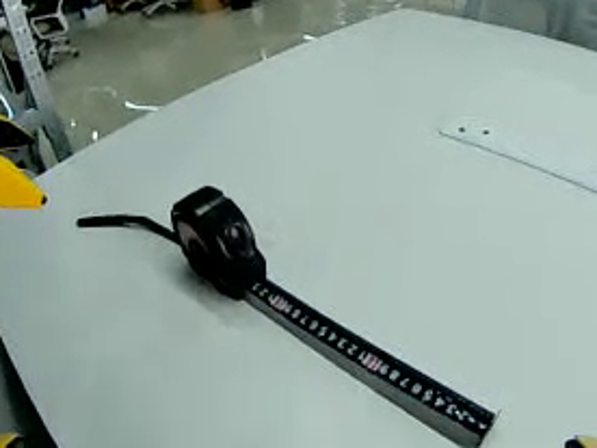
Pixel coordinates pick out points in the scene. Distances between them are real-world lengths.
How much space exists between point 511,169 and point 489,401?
31.9 cm

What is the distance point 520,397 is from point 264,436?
192 millimetres

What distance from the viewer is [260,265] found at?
0.40 meters

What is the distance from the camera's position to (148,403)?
12.93 inches

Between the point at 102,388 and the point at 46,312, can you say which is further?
the point at 46,312

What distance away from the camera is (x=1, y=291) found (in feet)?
1.46

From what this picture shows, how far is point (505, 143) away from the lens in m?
0.57

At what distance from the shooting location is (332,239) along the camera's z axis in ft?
1.50

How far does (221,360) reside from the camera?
35.8cm

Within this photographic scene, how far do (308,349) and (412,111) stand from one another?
431 mm

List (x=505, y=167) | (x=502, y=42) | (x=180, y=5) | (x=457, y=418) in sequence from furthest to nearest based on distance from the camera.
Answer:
(x=180, y=5) → (x=502, y=42) → (x=505, y=167) → (x=457, y=418)

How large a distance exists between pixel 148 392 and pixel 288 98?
1.753 feet

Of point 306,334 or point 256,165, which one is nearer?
point 306,334

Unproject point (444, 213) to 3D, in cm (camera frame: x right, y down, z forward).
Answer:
(15.5, -1.2, 47.2)

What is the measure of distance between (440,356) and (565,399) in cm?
10.9

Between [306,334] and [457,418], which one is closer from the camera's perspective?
[457,418]

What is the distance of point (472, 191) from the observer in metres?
0.50

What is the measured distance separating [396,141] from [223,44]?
338.8cm

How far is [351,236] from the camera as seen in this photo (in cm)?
45.7

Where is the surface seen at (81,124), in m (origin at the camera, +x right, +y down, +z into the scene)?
(-1.444, -0.670, 2.774)

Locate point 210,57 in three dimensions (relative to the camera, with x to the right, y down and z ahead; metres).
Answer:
(-0.672, -1.296, 3.360)

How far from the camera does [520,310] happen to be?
362 mm

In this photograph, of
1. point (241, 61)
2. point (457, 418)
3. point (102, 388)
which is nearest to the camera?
point (457, 418)
